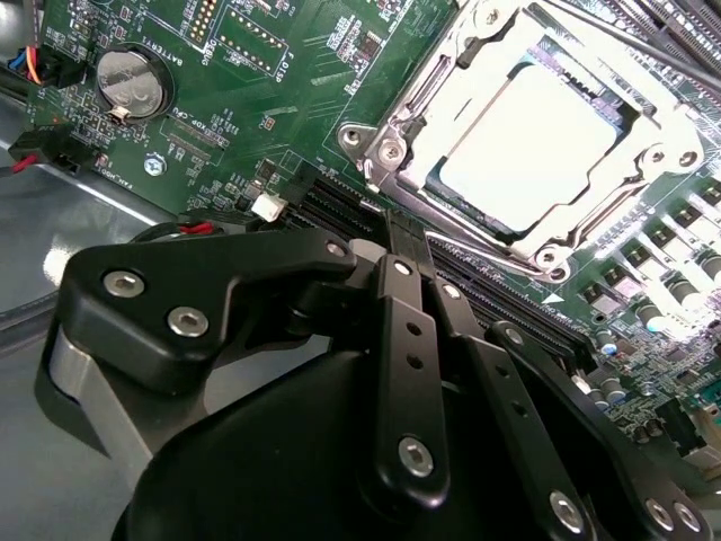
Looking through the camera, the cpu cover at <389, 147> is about 5.6 inches away.
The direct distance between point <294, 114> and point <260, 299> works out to 2.8 inches.
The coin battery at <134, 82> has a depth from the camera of 5.3 inches.
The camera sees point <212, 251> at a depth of 3.6 inches.
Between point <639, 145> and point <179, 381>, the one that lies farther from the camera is point <639, 145>.
